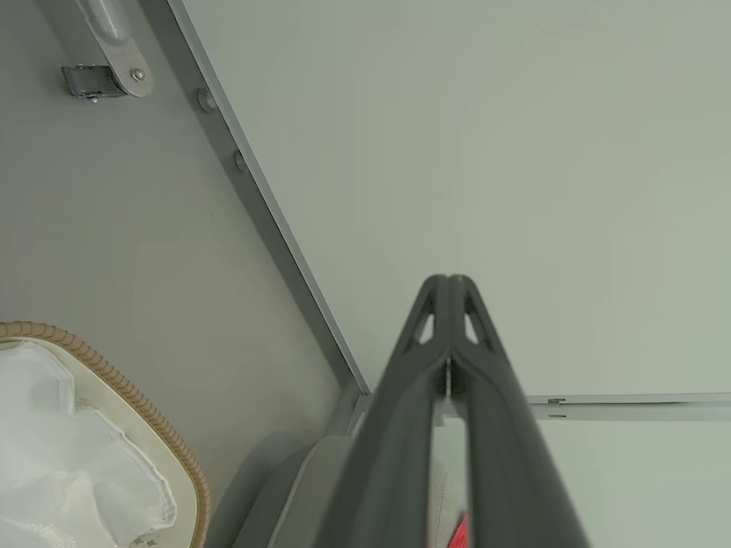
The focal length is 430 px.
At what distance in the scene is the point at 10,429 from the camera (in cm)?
38.1

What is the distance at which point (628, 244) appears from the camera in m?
0.56

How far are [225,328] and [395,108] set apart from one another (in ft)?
1.37

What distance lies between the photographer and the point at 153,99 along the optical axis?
2.029 ft

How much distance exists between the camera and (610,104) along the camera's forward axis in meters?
0.47

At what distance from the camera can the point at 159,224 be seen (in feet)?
2.02

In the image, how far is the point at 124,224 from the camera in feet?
1.87

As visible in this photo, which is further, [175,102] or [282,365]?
[282,365]

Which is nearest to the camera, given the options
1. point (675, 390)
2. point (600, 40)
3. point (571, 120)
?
point (600, 40)

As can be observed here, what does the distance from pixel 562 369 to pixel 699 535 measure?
691 millimetres

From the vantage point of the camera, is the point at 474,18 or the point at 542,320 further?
the point at 542,320

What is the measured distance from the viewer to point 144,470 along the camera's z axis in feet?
1.44

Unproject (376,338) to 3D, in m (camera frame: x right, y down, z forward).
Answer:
(0.026, 0.123, 0.834)

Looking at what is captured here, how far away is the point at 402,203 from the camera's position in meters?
0.64

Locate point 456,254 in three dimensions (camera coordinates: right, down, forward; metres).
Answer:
(0.146, -0.031, 0.666)

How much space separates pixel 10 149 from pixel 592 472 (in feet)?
3.66

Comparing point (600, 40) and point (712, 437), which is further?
point (712, 437)

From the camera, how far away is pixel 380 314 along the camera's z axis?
0.79m

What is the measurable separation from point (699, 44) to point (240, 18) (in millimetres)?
540

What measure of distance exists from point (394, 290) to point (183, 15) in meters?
0.49

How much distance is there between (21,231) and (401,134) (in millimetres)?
429

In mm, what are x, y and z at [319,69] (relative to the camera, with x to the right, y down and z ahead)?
(-56, -264, 561)

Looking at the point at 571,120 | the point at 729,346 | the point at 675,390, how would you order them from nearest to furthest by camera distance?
the point at 571,120, the point at 729,346, the point at 675,390
